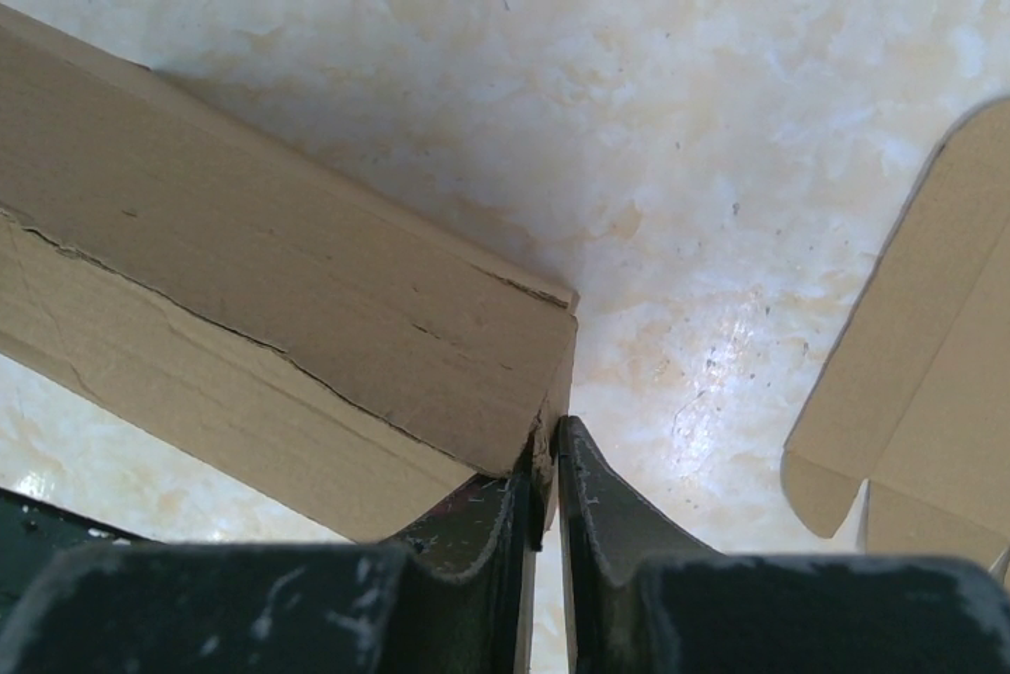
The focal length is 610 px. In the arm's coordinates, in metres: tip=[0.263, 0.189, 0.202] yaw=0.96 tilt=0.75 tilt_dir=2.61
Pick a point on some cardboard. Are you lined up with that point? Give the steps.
Cardboard: pixel (204, 281)
Going straight down, the gripper lands at: (579, 336)
Gap right in the image ≈ -0.083 m
Gap up in the image ≈ 0.035 m
Image right, in the arm's axes = (cos(yaw), sin(yaw)) = (cos(0.96), sin(0.96)) = (0.574, 0.819)
Image up, in the arm's axes = (-sin(yaw), cos(yaw)) = (-0.819, 0.574)
Move = gap right * image right + gap up * image up = -0.083 * (0.574, 0.819) + 0.035 * (-0.819, 0.574) = (-0.076, -0.048) m
Target = tip + move = (0.263, 0.189) + (-0.076, -0.048) = (0.187, 0.141) m
Distance to move = sqrt((-0.076)^2 + (-0.048)^2) = 0.090 m
Lined up (within 0.02 m)? 0.090 >= 0.02, so no
